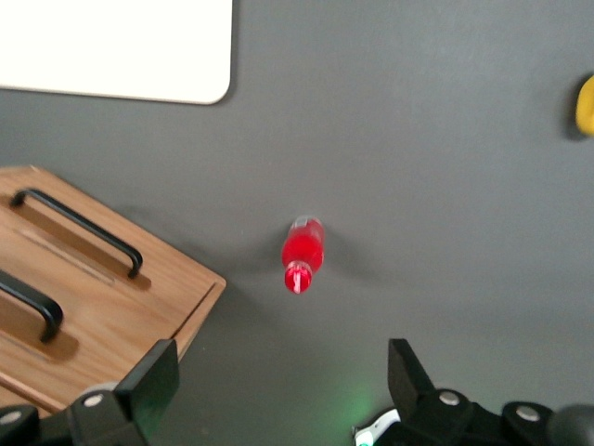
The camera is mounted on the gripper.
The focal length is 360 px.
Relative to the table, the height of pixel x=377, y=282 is 0.000 m.
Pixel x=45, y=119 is 0.000 m above the table.
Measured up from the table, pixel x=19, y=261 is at 0.199 m.
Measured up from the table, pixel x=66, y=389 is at 0.297 m.
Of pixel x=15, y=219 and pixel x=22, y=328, pixel x=15, y=219 is lower.
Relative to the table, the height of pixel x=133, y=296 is 0.159 m.
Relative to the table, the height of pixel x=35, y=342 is 0.272 m.
